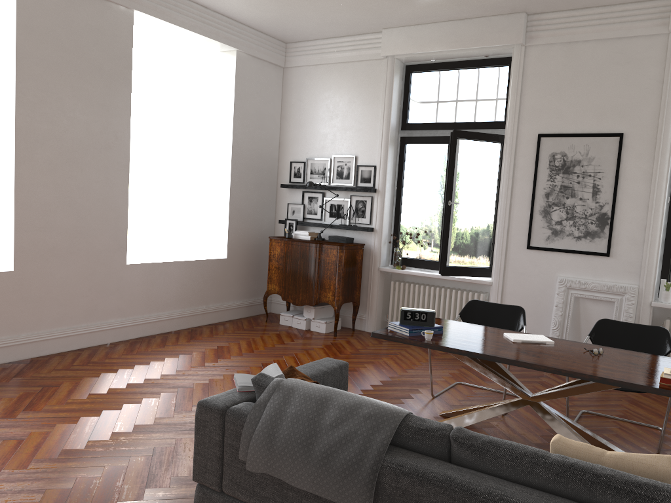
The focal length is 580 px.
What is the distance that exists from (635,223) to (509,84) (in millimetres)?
2227

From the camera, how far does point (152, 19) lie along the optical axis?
6578 millimetres

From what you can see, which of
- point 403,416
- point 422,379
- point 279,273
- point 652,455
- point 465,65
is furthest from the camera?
point 279,273

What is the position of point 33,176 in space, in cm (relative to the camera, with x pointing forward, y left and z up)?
(558, 290, 84)

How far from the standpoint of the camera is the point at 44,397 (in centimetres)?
470

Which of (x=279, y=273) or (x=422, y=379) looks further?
(x=279, y=273)

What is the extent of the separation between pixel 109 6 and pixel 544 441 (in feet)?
19.3

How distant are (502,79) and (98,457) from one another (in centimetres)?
605

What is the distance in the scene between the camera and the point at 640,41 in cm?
606

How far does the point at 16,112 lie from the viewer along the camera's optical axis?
17.7ft

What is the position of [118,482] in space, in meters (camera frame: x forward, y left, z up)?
(3.41, 1.27, -1.28)

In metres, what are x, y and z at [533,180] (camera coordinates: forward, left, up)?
(6.68, -2.28, 0.96)

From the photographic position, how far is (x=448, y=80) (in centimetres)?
749

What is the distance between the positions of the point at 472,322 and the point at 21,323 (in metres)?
4.38

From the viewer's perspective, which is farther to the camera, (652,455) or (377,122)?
(377,122)

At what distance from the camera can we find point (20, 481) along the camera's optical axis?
11.0 feet

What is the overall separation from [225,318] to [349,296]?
70.1 inches

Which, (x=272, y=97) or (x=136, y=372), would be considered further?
(x=272, y=97)

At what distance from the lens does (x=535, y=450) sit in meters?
2.31

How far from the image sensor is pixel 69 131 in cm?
583

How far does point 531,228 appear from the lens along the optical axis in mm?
6720

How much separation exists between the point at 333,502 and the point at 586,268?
4.87 metres

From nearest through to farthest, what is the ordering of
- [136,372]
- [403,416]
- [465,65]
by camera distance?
1. [403,416]
2. [136,372]
3. [465,65]
